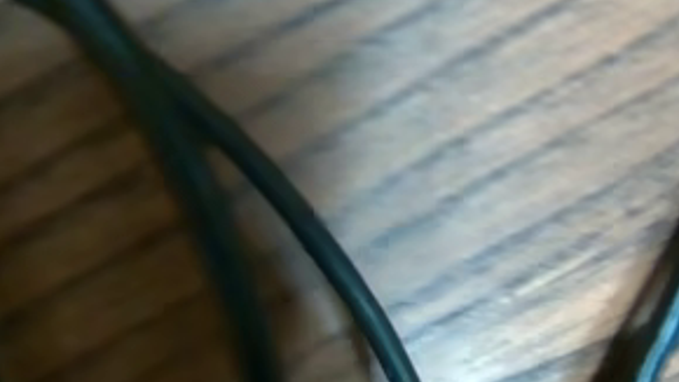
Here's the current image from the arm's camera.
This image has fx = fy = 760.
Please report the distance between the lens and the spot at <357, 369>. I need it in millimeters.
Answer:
100 millimeters
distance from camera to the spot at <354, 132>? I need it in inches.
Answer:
3.7 inches
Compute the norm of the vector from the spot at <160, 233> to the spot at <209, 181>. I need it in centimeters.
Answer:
0.9 centimeters
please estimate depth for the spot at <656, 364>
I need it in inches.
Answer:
4.3 inches
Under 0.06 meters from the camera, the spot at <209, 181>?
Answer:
no
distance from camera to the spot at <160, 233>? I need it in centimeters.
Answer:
9.1 centimeters
